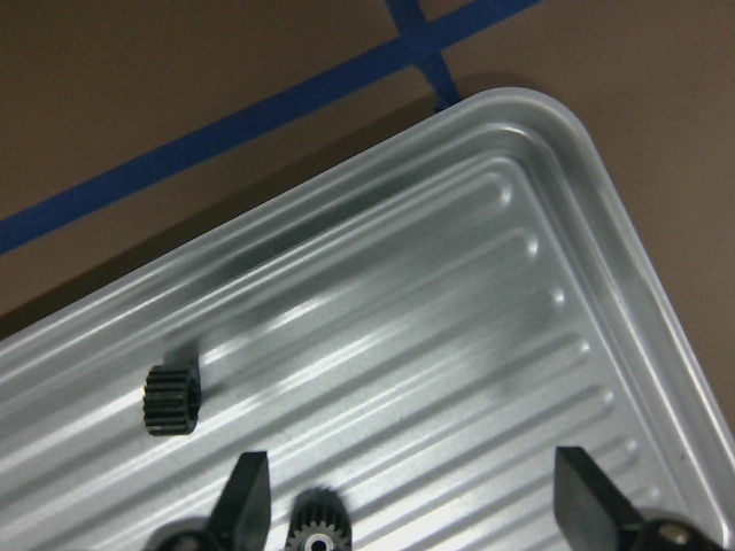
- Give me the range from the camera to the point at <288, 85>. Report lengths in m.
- 0.175 m
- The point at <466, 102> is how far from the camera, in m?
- 0.166 m
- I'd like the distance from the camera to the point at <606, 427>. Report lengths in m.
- 0.185 m
